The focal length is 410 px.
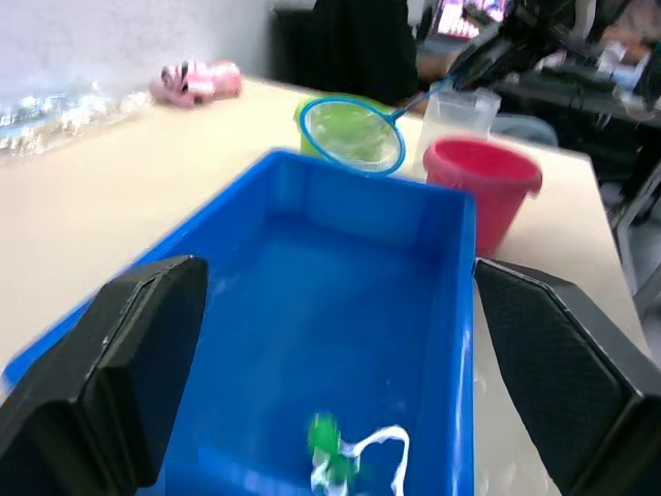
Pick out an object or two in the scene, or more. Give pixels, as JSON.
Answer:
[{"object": "clear plastic cup", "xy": [457, 111]}]

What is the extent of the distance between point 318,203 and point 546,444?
326 millimetres

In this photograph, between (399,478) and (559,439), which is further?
(399,478)

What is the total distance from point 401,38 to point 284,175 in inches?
25.87

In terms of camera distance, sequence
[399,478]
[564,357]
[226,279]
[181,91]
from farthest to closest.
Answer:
[181,91]
[226,279]
[399,478]
[564,357]

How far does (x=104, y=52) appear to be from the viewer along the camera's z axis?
0.687 m

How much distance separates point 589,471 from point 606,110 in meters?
1.240

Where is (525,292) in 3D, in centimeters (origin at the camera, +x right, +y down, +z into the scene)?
(3.9, 0.8, 7.7)

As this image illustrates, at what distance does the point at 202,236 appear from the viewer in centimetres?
28.0

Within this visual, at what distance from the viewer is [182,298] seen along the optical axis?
80 mm

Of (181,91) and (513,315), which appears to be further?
(181,91)

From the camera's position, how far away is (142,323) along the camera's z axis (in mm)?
63

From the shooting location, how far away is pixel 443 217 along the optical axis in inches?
14.01

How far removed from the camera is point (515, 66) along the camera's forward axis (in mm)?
360

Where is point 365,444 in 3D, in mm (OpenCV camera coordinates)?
(22, 105, 218)

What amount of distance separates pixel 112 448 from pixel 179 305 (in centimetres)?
2.6

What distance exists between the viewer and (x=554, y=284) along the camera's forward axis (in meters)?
0.073

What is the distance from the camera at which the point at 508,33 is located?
1.126ft
